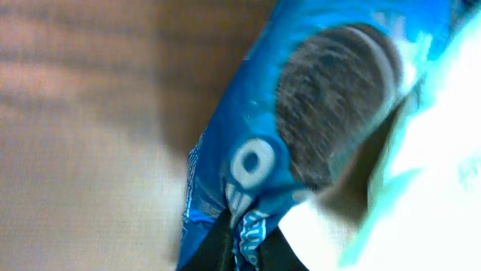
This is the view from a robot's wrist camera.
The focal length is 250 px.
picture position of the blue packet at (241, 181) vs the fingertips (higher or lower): higher
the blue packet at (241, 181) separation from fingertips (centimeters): 2.1
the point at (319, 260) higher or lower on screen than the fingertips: lower
